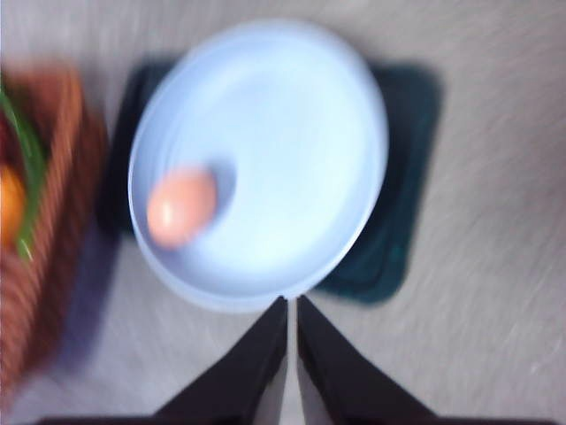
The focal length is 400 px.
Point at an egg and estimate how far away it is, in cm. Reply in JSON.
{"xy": [181, 205], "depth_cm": 27.6}
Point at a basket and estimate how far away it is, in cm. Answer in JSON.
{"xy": [36, 287], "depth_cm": 30.0}
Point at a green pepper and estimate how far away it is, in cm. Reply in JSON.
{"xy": [30, 145], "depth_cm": 36.2}
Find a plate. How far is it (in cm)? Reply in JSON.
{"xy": [274, 106], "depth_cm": 29.1}
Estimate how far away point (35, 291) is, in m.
0.300
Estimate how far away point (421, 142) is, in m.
0.248
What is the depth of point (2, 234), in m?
0.352
